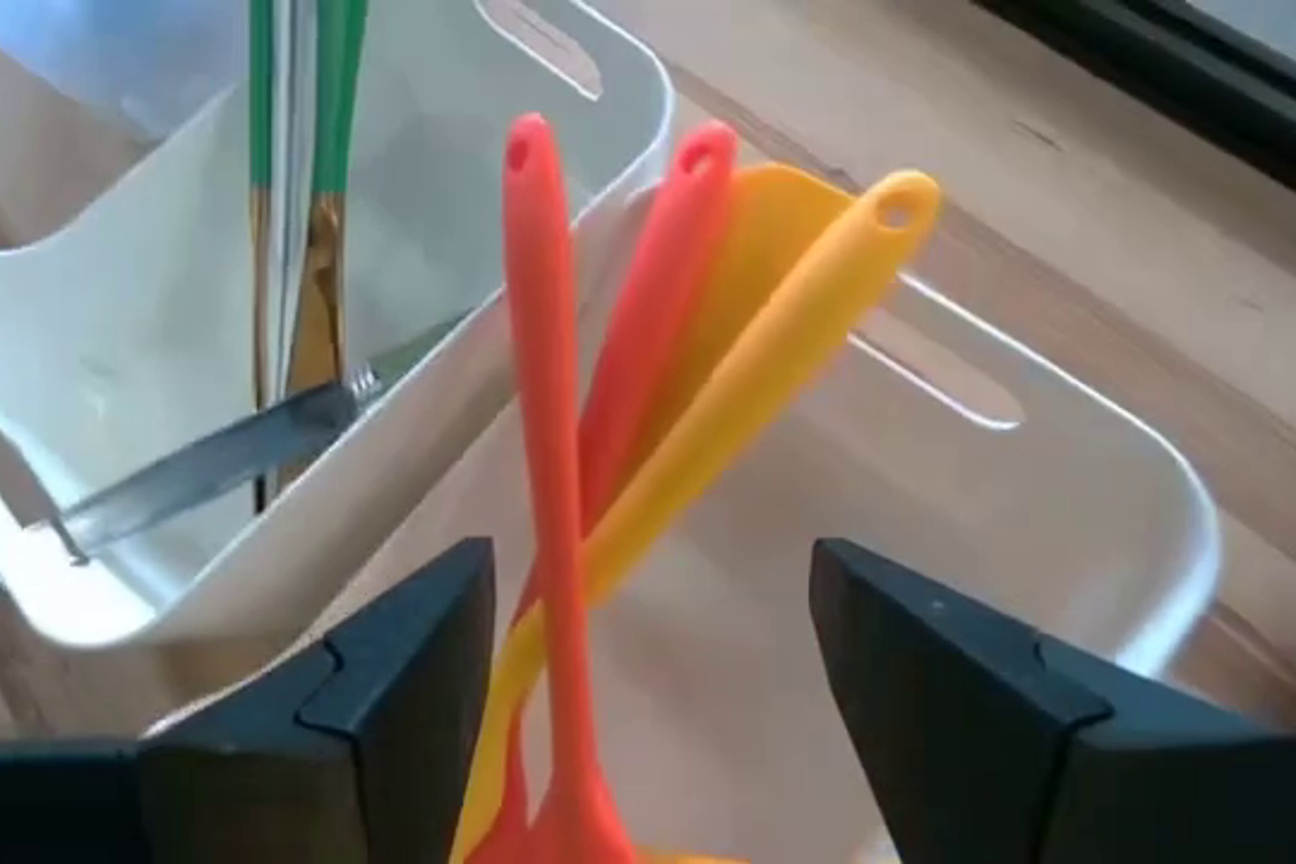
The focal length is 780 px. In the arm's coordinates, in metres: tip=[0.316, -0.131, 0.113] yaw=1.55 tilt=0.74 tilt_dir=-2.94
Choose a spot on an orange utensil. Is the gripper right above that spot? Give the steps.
Orange utensil: at (687, 217)
Where the gripper would land: (716, 645)
Error right in the picture ≈ 0.003 m
Error up in the picture ≈ 0.080 m
Picture right, in the arm's axes = (cos(yaw), sin(yaw)) = (cos(1.55), sin(1.55)) = (0.021, 1.000)
Picture up, in the arm's axes = (-sin(yaw), cos(yaw)) = (-1.000, 0.021)
Move = error right × picture right + error up × picture up = 0.003 × (0.021, 1.000) + 0.080 × (-1.000, 0.021) = (-0.080, 0.005) m
Goal = tip + move = (0.316, -0.131) + (-0.080, 0.005) = (0.236, -0.126) m
Distance to move = √((-0.080)² + 0.005²) = 0.080 m
Lined up (within 0.02 m)? 0.080 ≥ 0.02, so no
